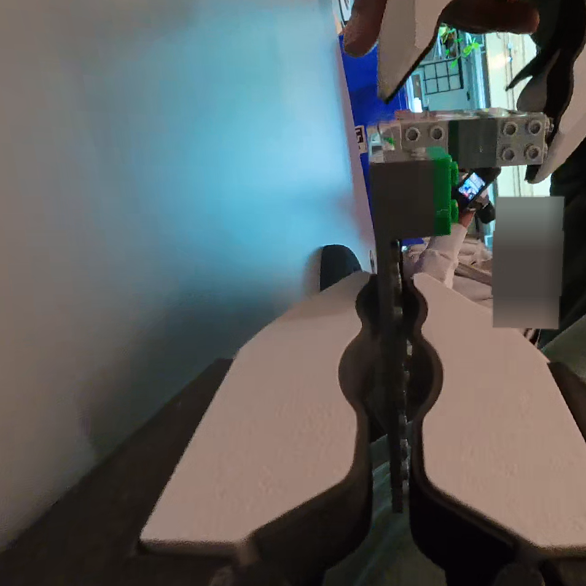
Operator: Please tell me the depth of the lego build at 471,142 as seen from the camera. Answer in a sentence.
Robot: The depth at the lego build at 471,142 is 5.3 in.
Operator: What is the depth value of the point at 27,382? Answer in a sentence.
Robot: The image puts the point at 27,382 at a depth of 4.3 in.
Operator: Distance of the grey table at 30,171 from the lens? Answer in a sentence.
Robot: The grey table at 30,171 lies at roughly 4.7 in from the camera.
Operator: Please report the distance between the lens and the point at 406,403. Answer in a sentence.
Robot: The point at 406,403 lies at roughly 4.8 in from the camera.
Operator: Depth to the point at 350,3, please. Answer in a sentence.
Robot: The point at 350,3 appears at a camera distance of 32.7 in.
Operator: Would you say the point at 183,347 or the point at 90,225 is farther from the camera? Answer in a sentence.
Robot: In terms of distance to the camera, between the point at 183,347 and the point at 90,225 the larger belongs to the point at 183,347.
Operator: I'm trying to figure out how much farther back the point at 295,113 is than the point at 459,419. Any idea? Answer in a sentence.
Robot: Relative to the point at 459,419, the point at 295,113 is further back by 10.8 in.
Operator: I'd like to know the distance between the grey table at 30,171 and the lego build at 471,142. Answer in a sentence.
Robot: distance from the grey table at 30,171 to the lego build at 471,142 is roughly 4.2 in
